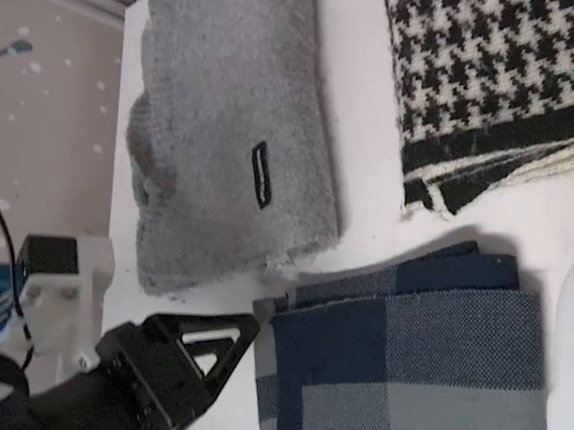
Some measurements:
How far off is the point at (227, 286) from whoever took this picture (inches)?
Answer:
20.2 inches
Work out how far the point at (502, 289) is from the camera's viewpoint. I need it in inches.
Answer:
11.7 inches
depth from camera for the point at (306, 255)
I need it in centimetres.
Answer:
43.4 centimetres
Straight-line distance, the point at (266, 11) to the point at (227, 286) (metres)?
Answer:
0.228 metres
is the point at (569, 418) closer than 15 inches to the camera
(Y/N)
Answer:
Y
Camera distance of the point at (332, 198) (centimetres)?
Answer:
41.6 centimetres
